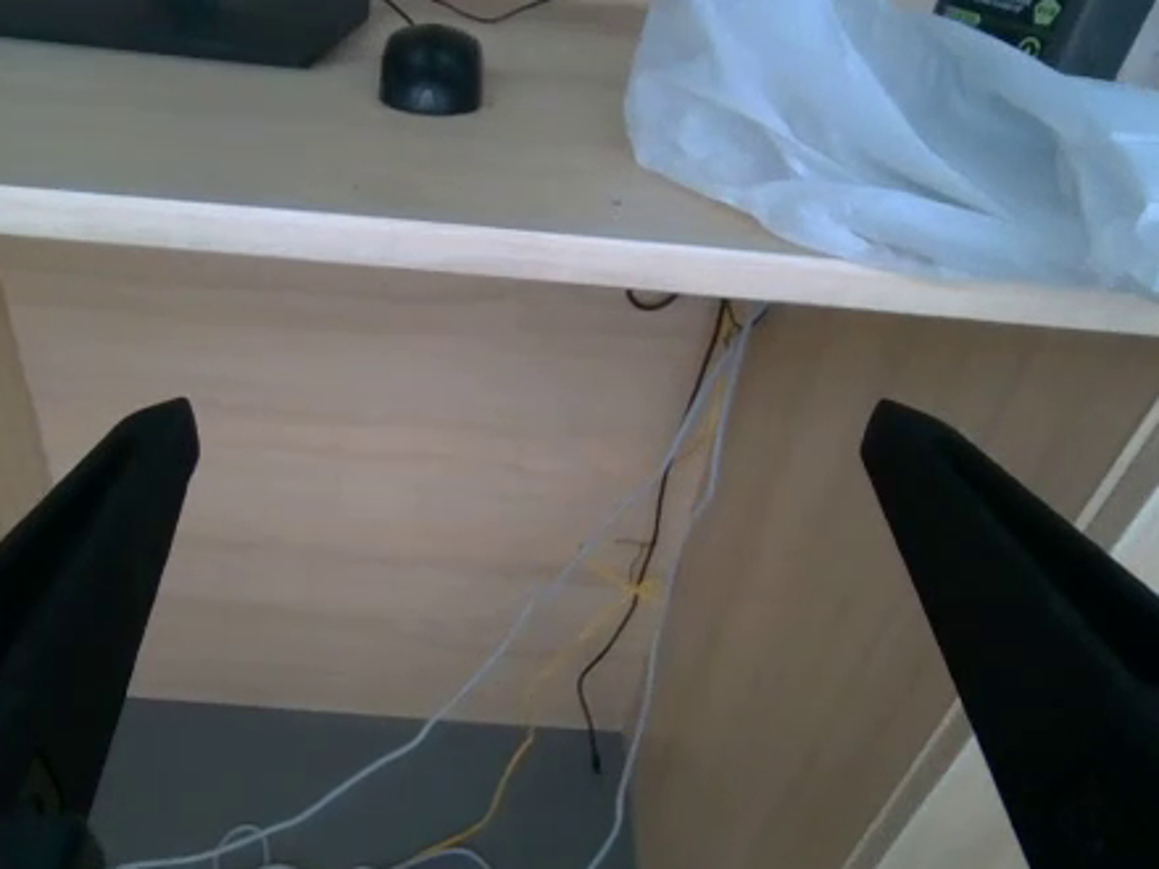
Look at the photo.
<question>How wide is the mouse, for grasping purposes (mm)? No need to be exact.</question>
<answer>Close to 49 millimetres.</answer>
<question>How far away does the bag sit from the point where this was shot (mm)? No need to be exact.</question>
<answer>287 millimetres.</answer>
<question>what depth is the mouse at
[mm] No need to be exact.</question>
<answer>Around 403 millimetres.</answer>
